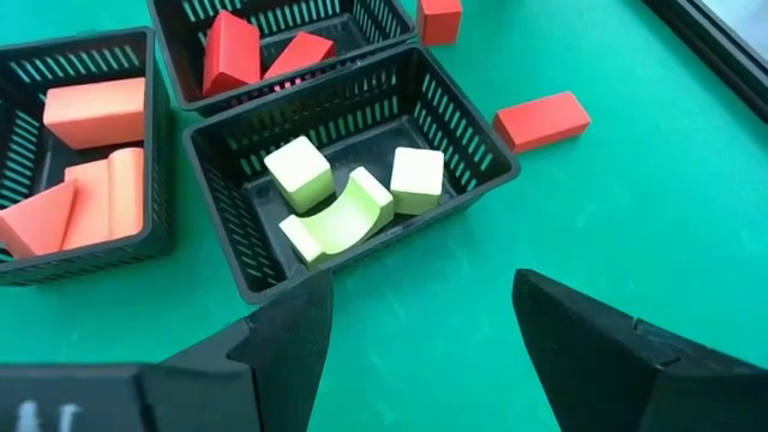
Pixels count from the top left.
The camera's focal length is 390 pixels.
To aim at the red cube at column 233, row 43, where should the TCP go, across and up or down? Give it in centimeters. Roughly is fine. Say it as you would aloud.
left eleven centimetres / up eight centimetres

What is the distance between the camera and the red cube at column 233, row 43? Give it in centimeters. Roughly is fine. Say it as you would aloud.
twenty-six centimetres

